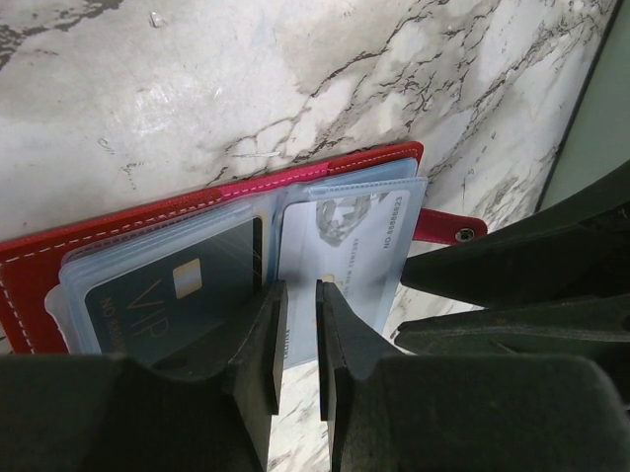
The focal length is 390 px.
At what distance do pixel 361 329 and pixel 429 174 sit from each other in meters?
0.14

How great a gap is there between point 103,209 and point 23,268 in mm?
21

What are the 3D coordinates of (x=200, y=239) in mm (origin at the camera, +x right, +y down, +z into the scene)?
(-32, 1, 109)

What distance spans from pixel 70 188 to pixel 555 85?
1.042ft

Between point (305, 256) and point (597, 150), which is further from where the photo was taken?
point (597, 150)

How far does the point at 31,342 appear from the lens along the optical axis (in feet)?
0.30

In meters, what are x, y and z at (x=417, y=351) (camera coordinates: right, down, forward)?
(0.042, 0.047, 0.158)

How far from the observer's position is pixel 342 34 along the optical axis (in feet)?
0.40

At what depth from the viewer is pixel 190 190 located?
11.0 centimetres

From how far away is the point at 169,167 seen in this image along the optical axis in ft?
0.34

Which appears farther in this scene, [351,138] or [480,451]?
[351,138]

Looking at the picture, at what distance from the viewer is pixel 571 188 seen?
379mm

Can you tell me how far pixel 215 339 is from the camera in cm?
8.7

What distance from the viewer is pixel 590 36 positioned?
28.4 cm

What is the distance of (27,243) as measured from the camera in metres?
0.08

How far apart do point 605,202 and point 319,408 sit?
7.87 inches

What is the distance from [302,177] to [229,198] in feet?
0.10

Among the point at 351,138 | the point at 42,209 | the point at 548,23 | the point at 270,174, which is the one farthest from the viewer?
the point at 548,23

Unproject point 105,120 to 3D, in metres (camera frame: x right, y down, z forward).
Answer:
(-0.047, -0.026, 0.086)

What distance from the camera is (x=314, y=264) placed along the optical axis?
0.15 meters

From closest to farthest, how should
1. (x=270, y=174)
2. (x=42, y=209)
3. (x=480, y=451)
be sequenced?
1. (x=480, y=451)
2. (x=42, y=209)
3. (x=270, y=174)

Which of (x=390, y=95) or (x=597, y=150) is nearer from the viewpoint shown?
(x=390, y=95)

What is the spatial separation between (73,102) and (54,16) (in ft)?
0.05
